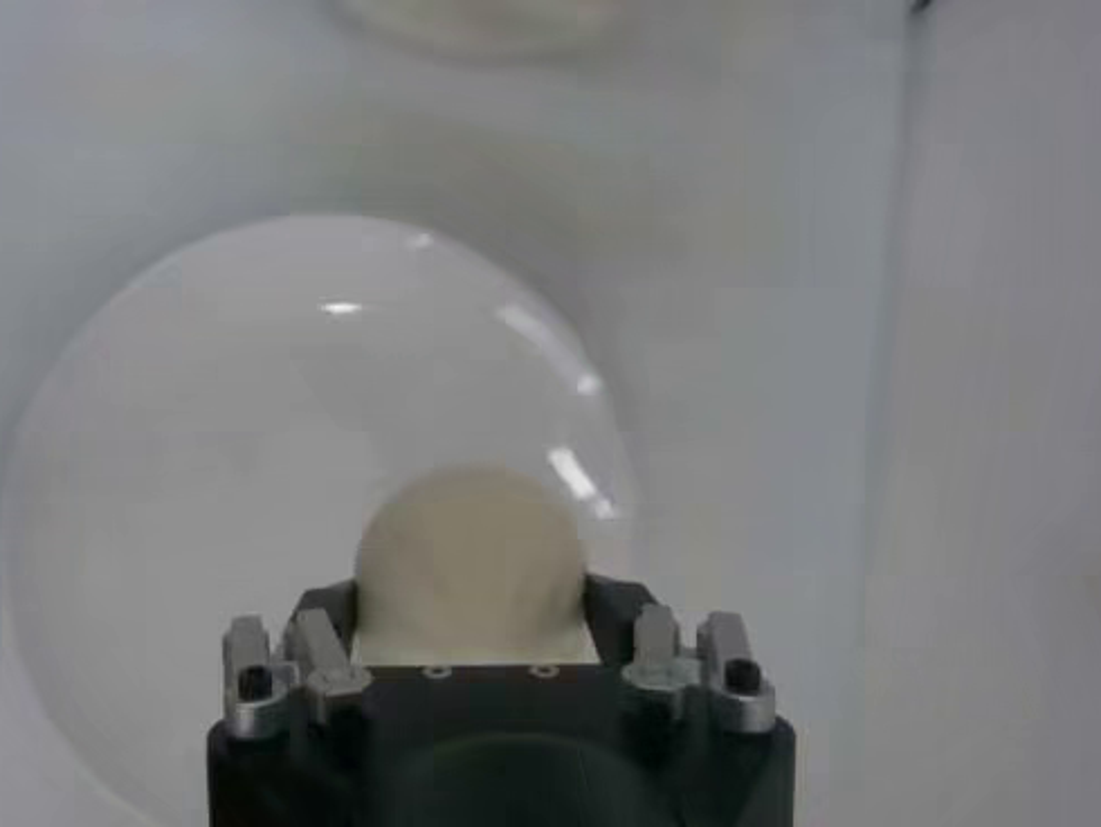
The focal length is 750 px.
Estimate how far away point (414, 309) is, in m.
0.390
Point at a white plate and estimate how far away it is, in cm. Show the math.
Location: (326, 360)
Endpoints: (14, 638), (559, 320)
Size in the image = √((559 - 14)² + (638 - 320)²) = 631 px
True size ≈ 30.5 cm
Distance from the camera = focal length · true size / size in the image = 750 · 30.5 / 631 = 36.3 cm
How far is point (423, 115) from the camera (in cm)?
40.2
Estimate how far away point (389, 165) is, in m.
0.397
